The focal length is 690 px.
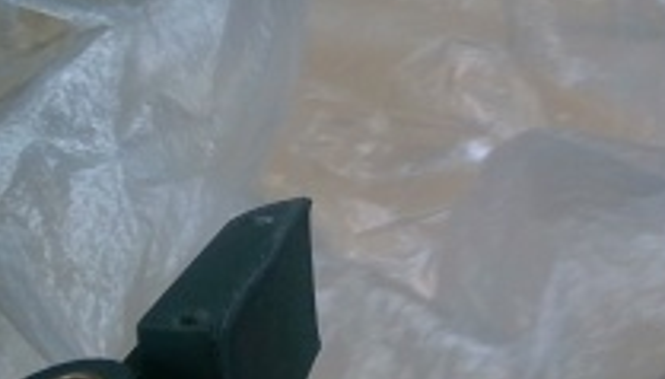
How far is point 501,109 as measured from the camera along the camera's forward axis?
0.212 metres

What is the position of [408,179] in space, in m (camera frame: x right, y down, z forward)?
(0.026, -0.003, 0.228)

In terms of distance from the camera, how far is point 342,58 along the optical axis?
0.227 meters

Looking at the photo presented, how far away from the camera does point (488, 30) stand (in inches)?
8.19

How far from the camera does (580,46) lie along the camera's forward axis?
18.8 centimetres

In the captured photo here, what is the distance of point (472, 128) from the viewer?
0.218 m

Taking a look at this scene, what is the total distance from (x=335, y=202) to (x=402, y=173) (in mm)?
24

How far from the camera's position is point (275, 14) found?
0.687 ft

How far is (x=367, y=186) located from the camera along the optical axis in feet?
0.763

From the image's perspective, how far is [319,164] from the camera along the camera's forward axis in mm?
236

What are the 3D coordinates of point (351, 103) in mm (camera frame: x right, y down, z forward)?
(7, -28, 231)

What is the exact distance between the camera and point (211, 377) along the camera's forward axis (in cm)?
7.0

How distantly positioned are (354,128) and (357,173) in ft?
0.048

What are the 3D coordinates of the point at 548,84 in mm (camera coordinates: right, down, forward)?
(64, -31, 199)
